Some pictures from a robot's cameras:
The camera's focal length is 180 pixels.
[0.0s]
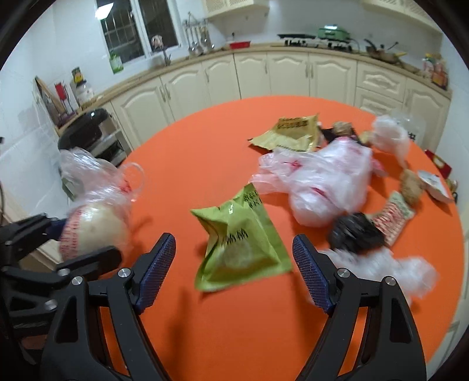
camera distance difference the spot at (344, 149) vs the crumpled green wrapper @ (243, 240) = 0.9 in.
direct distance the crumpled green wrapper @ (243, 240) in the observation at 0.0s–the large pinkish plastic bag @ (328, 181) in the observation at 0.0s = 3.2 in.
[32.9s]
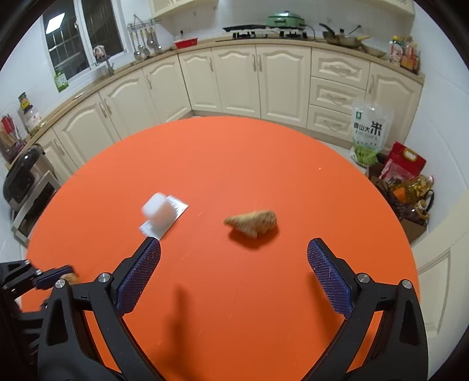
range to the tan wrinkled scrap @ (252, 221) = 5.4 in.
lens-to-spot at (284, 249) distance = 5.4 in.
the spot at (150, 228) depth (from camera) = 6.5 in.
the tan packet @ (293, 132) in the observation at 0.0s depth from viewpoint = 8.8 in.
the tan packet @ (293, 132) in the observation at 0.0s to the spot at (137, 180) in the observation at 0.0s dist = 8.8 in.
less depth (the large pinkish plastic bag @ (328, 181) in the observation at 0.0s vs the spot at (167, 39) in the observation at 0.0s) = The large pinkish plastic bag @ (328, 181) in the observation at 0.0s.
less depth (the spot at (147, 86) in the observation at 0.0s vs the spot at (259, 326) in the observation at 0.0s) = The spot at (259, 326) in the observation at 0.0s.
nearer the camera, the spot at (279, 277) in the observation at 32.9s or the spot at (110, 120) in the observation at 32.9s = The spot at (279, 277) in the observation at 32.9s.
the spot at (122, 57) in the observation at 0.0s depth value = 47.3 in.
